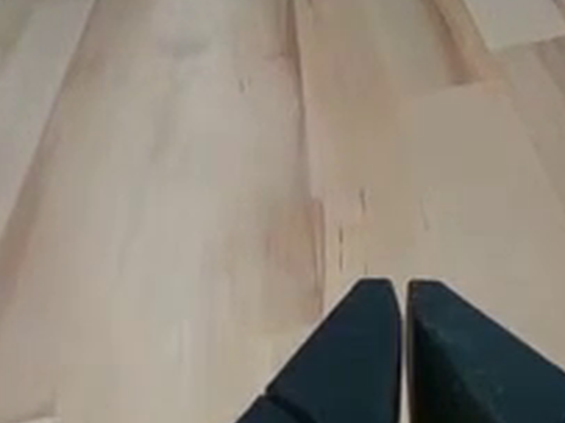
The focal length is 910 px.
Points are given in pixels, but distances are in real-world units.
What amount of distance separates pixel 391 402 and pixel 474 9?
427 mm

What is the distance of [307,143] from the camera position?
1.334 ft

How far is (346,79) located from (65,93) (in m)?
0.167

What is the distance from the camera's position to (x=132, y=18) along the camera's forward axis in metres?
0.575

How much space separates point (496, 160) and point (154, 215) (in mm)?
146

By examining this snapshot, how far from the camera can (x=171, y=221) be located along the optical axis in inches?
15.13

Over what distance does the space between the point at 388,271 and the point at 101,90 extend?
0.793 feet

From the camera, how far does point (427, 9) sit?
486 mm

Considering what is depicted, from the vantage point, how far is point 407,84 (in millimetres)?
426

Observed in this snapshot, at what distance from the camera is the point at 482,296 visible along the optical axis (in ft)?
0.999

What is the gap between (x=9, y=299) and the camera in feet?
1.212

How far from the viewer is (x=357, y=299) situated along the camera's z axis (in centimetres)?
10.1

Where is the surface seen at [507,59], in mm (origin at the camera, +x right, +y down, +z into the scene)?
(108, -73, 423)

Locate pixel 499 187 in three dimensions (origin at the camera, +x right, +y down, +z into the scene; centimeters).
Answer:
(8.5, -0.9, 34.7)

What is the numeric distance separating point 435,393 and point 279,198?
295mm

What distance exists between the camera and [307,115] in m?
0.427

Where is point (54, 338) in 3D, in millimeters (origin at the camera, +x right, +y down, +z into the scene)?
(-84, 46, 342)

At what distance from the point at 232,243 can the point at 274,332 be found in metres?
0.057
